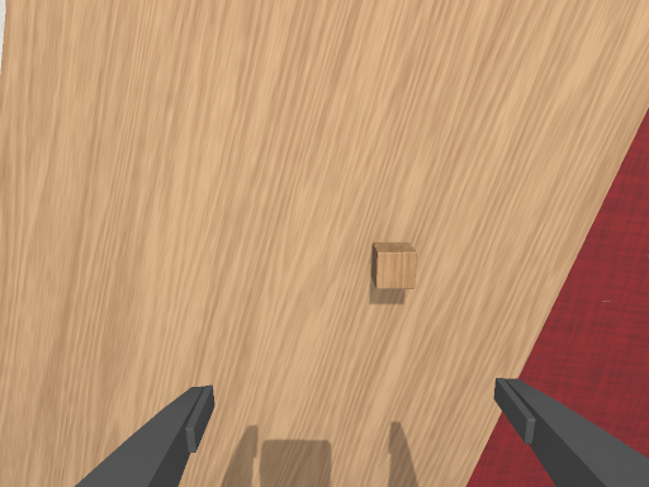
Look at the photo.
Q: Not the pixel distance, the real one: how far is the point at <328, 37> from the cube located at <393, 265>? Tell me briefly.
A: Straight-line distance, the point at <328, 37> to the cube located at <393, 265>: 13.4 cm.
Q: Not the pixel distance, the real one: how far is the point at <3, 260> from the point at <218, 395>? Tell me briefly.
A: Straight-line distance, the point at <3, 260> to the point at <218, 395>: 16.3 cm.
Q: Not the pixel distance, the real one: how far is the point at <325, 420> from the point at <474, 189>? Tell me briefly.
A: Straight-line distance, the point at <325, 420> to the point at <474, 189>: 19.1 cm.
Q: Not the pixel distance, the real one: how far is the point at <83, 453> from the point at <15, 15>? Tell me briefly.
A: Straight-line distance, the point at <83, 453> to the point at <15, 15>: 28.7 cm.
